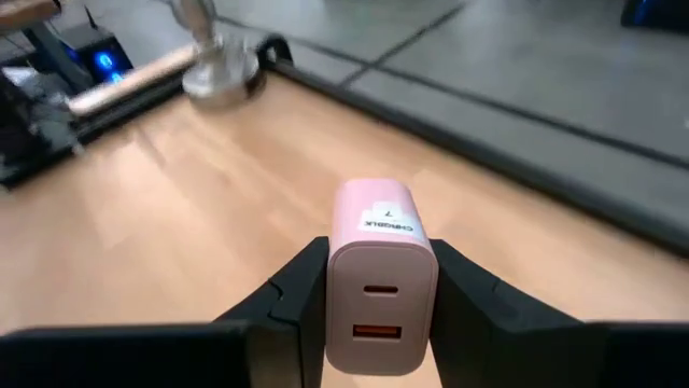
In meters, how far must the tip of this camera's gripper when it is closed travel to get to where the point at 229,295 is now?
0.250

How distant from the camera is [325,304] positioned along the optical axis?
3.37 inches

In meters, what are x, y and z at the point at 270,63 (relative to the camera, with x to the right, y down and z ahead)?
(-0.122, -0.218, 0.593)

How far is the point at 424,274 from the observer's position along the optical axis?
8.2 cm

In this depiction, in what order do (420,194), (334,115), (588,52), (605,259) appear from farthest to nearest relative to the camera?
(588,52) > (334,115) > (420,194) > (605,259)

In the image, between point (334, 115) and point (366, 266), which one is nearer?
point (366, 266)

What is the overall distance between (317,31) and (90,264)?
9.202ft

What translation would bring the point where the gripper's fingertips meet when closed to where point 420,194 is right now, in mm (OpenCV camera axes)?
(70, -15, 255)

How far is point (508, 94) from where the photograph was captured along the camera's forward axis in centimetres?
186.6

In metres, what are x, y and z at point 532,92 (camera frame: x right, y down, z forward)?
(1.007, -0.526, 1.846)

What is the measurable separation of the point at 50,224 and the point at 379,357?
1.633 ft

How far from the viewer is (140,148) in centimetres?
50.9

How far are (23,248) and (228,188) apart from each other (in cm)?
24.6

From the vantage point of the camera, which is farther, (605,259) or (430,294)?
(605,259)

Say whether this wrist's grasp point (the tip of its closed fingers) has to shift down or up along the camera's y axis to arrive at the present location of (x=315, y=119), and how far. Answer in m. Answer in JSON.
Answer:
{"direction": "up", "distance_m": 0.119}

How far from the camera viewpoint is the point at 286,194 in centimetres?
39.6

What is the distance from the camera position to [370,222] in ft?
0.290

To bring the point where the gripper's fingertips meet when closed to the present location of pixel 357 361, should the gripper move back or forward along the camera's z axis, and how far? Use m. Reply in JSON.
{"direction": "back", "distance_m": 0.019}

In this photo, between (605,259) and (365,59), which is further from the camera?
(365,59)

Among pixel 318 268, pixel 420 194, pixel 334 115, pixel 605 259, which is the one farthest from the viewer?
pixel 334 115

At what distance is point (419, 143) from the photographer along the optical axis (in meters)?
0.419

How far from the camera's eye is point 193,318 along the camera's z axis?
1.011ft

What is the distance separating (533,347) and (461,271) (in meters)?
0.030

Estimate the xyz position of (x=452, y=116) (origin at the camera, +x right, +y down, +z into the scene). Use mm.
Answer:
(568, -384, 1804)

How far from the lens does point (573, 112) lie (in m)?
1.683

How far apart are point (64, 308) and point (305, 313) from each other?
1.279ft

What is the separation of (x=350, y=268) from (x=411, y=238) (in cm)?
1.6
